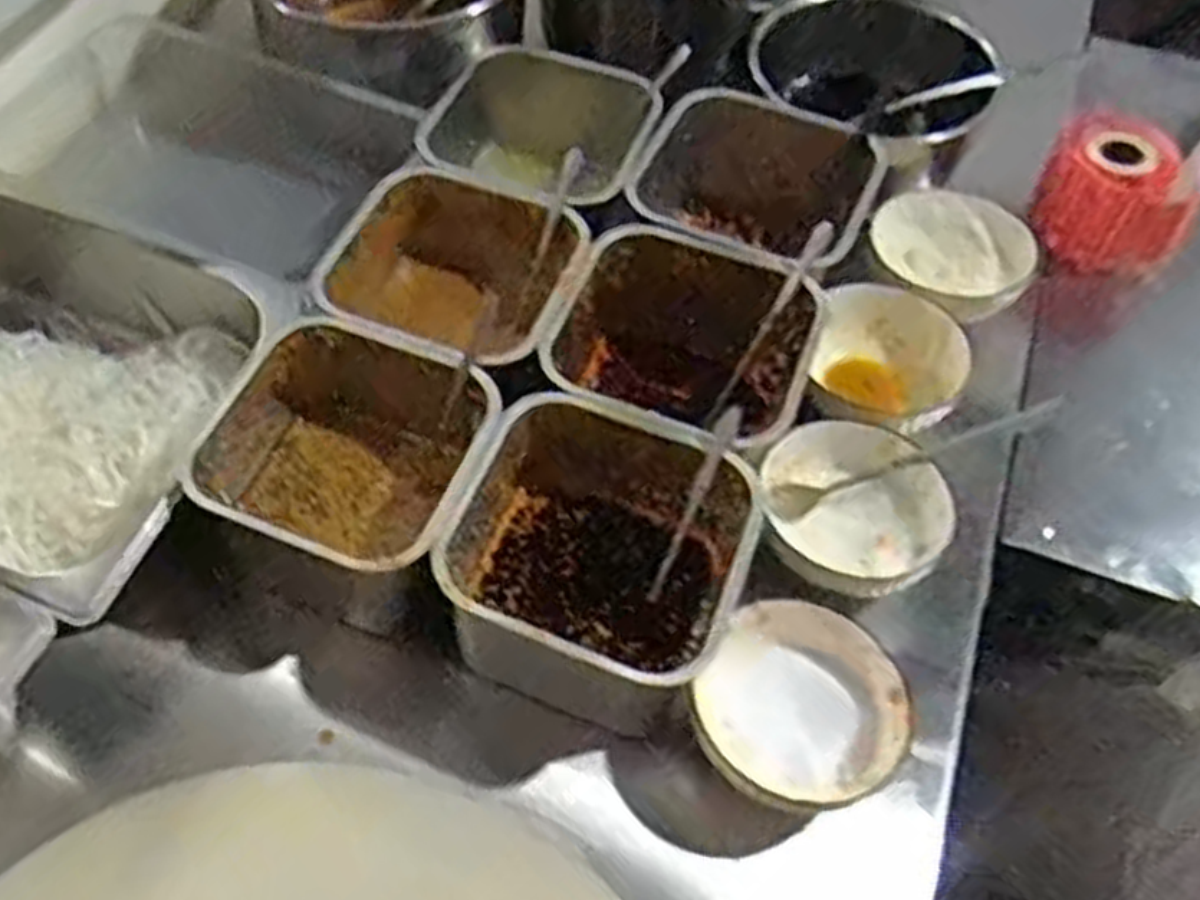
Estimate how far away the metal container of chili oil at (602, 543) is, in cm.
66.0
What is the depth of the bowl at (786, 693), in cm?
62.8
